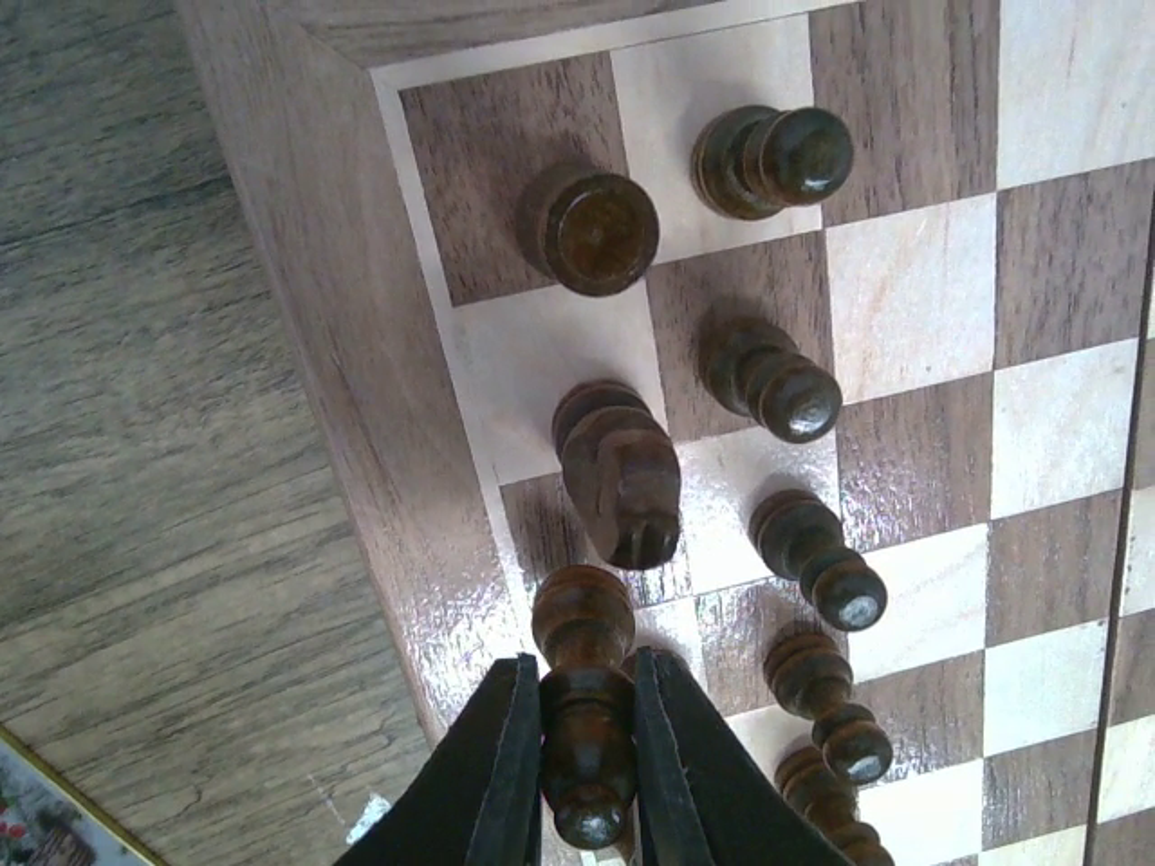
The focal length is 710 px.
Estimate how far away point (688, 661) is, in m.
0.137
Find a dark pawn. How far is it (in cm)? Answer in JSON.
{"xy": [807, 675], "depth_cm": 13.3}
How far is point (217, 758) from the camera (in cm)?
15.9
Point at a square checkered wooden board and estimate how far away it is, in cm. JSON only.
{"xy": [964, 287], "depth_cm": 11.8}
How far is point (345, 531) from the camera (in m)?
0.145
